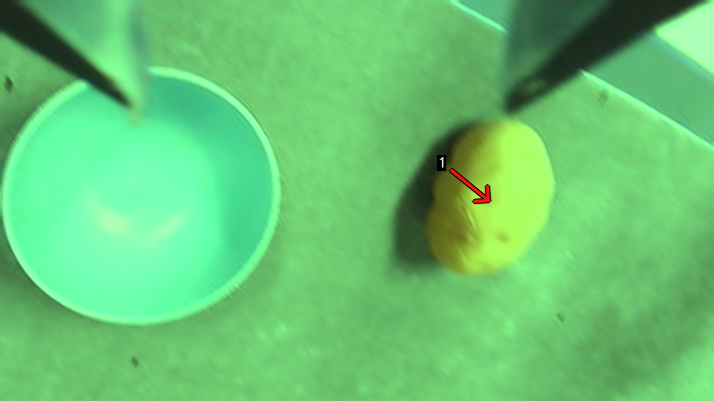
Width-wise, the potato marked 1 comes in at 67 millimeters.
